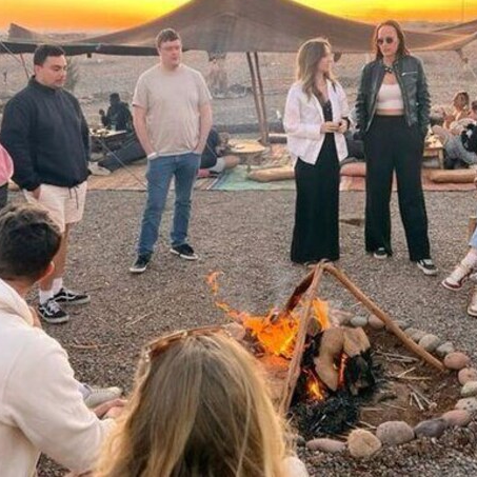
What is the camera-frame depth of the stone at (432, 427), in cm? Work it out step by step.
Edges: (413, 432), (447, 425)
Physical span parallel to the image plane ≈ 15.9 cm
Span in the image = √((447 - 413)² + (432 - 425)²) = 35 px
Focal length ≈ 670 px
Depth = focal length · physical span / span in the image = 670 · 15.9 / 35 = 304.4 cm
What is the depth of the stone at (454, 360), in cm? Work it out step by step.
Edges: (442, 361), (470, 360)
Physical span parallel to the image plane ≈ 15.5 cm
Span in the image = √((470 - 442)² + (361 - 360)²) = 28 px
Depth = focal length · physical span / span in the image = 670 · 15.5 / 28 = 370.9 cm
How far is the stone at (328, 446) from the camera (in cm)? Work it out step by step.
Edges: (305, 443), (346, 447)
Physical span parallel to the image plane ≈ 18.4 cm
Span in the image = √((346 - 305)² + (447 - 443)²) = 41 px
Depth = focal length · physical span / span in the image = 670 · 18.4 / 41 = 300.7 cm
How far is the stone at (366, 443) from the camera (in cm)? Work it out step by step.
Edges: (345, 443), (381, 443)
Physical span parallel to the image plane ≈ 15.8 cm
Span in the image = 381 - 345 = 36 px
Depth = focal length · physical span / span in the image = 670 · 15.8 / 36 = 294.1 cm
